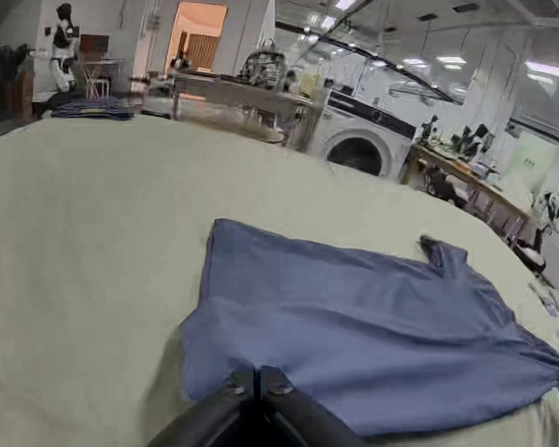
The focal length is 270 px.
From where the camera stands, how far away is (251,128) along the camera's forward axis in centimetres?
182.3

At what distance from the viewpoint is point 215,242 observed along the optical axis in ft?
1.14

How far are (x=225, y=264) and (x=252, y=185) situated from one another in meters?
0.28

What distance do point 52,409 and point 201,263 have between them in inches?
8.97

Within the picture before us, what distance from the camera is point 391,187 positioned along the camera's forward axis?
99.3 centimetres

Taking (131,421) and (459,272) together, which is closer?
(131,421)

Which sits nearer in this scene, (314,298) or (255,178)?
(314,298)

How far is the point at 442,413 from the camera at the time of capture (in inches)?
8.46

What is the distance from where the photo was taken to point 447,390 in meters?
0.25

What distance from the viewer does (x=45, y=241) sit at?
0.24 m

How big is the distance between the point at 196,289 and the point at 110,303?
0.10m

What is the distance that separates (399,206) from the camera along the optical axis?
2.642ft

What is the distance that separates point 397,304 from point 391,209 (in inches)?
17.70

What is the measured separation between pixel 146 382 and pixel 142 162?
45.6 cm

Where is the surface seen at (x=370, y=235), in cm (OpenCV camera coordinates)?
(19.2, 2.3, 54.5)

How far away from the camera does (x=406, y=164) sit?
161.3 centimetres

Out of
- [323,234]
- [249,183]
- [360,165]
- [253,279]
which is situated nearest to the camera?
[253,279]

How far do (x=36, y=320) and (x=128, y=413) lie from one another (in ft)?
0.42

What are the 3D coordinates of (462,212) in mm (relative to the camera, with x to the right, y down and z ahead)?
(935, -81, 1167)

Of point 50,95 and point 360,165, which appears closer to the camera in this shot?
point 360,165

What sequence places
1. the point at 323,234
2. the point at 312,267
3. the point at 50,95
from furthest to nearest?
the point at 50,95 > the point at 323,234 > the point at 312,267

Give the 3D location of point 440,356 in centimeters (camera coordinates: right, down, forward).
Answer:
(22.5, 17.3, 29.3)

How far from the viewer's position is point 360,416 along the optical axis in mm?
194
